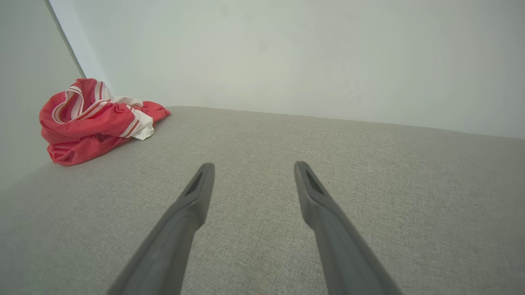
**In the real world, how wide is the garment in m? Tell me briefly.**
Best guess: 0.202m.

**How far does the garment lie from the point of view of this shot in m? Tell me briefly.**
Approximately 0.336m.

